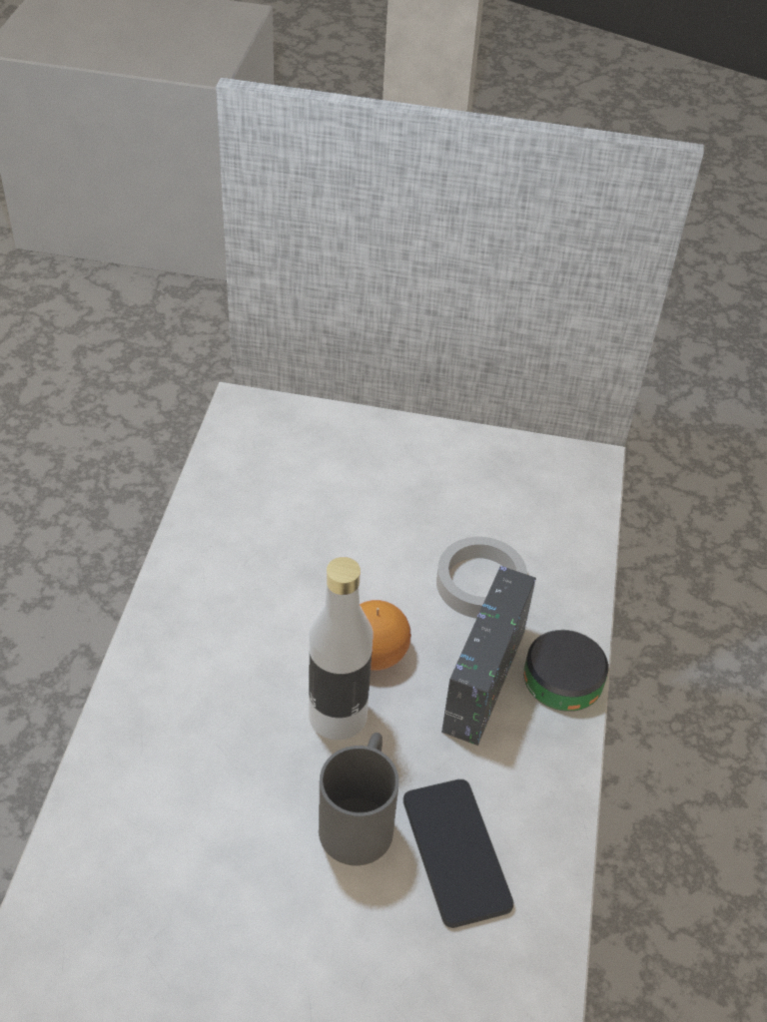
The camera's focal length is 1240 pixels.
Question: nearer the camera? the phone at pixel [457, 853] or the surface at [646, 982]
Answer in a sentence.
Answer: The nearer to the camera, of the phone at pixel [457, 853] and the surface at [646, 982], is the phone at pixel [457, 853].

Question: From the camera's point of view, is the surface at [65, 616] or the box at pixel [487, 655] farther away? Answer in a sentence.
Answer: Checking the box at pixel [487, 655] against the surface at [65, 616], the farther from the camera turns out to be the surface at [65, 616].

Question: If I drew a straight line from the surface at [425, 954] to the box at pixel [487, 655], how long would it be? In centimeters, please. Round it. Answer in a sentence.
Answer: As the crow flies, the surface at [425, 954] to the box at pixel [487, 655] is 28 centimeters.

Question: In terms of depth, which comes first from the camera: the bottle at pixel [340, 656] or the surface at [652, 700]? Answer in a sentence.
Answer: Of the two, the bottle at pixel [340, 656] and the surface at [652, 700], the one nearest the camera is the bottle at pixel [340, 656].

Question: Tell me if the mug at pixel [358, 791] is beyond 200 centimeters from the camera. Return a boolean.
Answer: false

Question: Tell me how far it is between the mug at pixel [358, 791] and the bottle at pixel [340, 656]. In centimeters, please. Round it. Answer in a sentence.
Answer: A string stretched from the mug at pixel [358, 791] to the bottle at pixel [340, 656] would measure 14 centimeters.

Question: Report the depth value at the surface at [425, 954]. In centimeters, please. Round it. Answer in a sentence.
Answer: The distance from the camera to the surface at [425, 954] comes out to 110 centimeters.

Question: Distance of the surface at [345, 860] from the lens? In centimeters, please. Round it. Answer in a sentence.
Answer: The range from the camera to the surface at [345, 860] is 115 centimeters.

